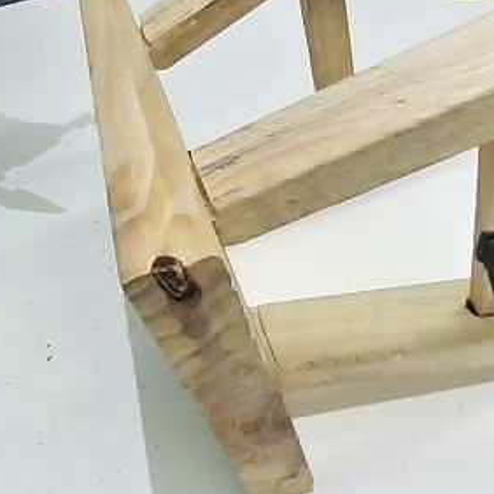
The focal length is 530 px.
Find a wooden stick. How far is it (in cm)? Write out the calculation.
Pixel: (177, 275)
Edge pixels: (119, 270), (214, 233)
Span in pixels = sqrt((214 - 119)**2 + (270 - 233)**2) = 102 px
Actual span ~ 2.4 cm
Depth = focal length * actual span / span in pixels = 530 * 2.4 / 102 = 12.5 cm
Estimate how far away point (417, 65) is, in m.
0.153
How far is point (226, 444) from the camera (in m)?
0.170
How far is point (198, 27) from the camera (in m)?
0.267
